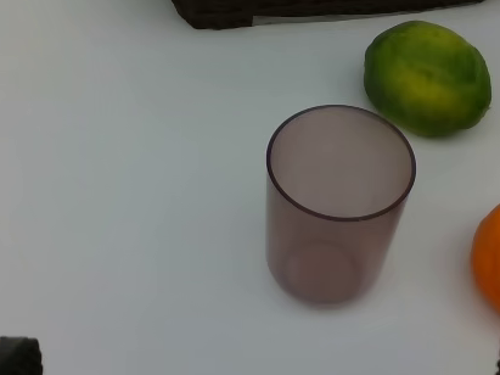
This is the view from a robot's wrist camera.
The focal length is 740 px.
If the goal is clearance from the green fruit seen at (427,79), is the correct sideways move for the gripper right or left?
Left.
If the goal is alignment with the cup, is the correct sideways move for the gripper right or left?
Right.
Relative to the photo, should the cup be pushed down or up so it arrives at the green fruit seen at (427,79)?
Up.
